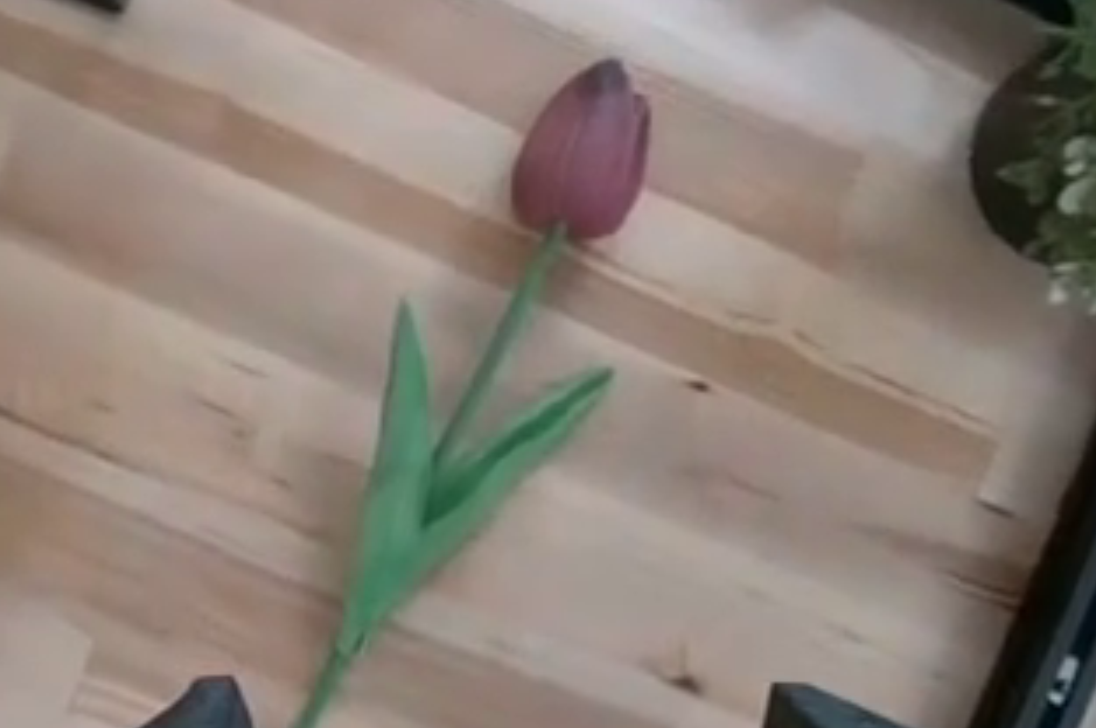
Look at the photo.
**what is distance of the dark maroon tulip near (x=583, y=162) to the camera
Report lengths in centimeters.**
About 30.7 cm

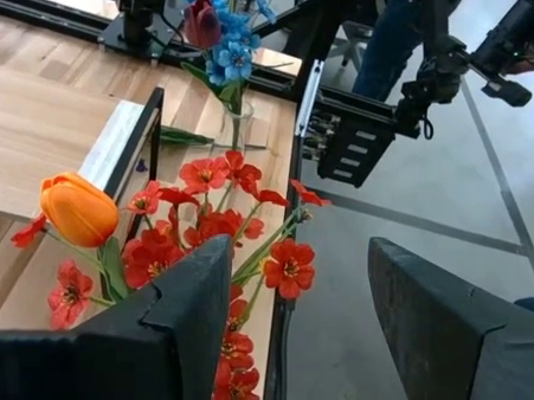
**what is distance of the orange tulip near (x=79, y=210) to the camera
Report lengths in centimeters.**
About 20.0 cm

